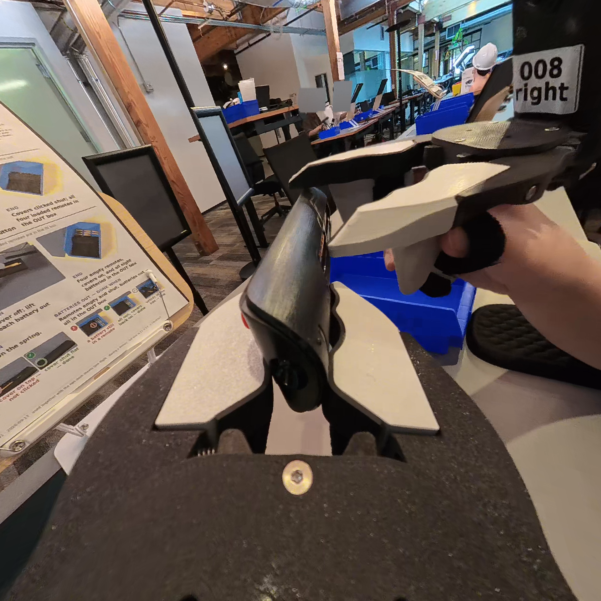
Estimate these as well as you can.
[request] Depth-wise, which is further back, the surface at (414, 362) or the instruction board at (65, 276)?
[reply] the instruction board at (65, 276)
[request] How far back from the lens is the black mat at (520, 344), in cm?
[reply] around 34.8 centimetres
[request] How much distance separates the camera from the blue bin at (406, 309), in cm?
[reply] around 35.8 centimetres
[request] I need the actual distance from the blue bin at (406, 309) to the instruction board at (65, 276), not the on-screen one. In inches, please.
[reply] around 18.0 inches
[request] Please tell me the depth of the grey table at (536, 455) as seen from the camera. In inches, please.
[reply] around 10.4 inches
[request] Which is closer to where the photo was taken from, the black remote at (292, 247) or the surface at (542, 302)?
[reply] the black remote at (292, 247)
